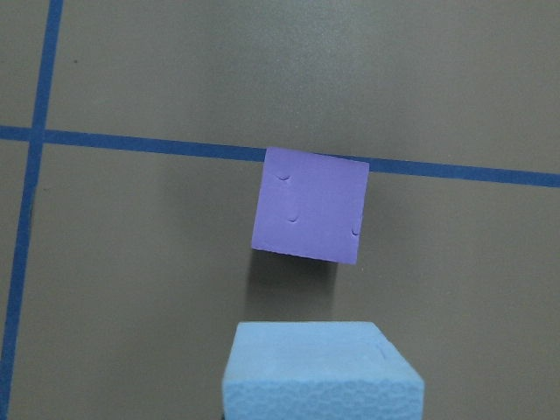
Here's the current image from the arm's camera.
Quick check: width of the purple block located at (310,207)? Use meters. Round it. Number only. 0.06
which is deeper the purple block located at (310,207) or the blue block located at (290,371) purple block
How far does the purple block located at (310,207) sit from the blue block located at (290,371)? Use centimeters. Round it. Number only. 12
